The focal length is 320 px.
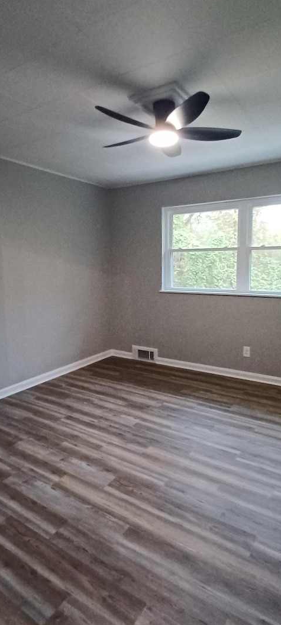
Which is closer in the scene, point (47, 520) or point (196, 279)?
point (47, 520)

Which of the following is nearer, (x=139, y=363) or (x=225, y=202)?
(x=225, y=202)

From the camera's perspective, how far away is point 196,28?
1.49 metres

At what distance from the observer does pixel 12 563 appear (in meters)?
1.62

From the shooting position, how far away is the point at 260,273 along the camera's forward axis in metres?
3.76

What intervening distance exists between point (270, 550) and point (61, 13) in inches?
107

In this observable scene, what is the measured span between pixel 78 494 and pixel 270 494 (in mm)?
1194

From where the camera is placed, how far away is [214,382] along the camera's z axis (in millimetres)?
3832

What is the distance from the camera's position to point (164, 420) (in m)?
2.96

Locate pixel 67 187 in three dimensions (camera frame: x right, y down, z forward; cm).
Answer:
(-91, -157, 411)

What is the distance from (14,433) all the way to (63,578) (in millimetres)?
1462

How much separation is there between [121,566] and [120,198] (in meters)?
4.24

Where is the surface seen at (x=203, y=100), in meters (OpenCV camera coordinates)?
(0.34, -1.13, 1.71)

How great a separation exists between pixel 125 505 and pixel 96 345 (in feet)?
9.90

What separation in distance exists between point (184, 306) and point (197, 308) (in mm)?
179

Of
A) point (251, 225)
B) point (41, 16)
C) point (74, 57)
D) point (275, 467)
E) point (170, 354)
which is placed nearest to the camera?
point (41, 16)

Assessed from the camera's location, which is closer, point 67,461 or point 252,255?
point 67,461

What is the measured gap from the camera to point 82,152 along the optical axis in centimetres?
320

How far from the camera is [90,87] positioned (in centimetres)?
201

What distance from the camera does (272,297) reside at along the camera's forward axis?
3.63 meters

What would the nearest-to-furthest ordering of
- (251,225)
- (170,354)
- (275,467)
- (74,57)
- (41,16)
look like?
(41,16), (74,57), (275,467), (251,225), (170,354)

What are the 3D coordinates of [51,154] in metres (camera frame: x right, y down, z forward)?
(-0.89, -1.59, 3.30)

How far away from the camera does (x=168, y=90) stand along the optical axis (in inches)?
79.8
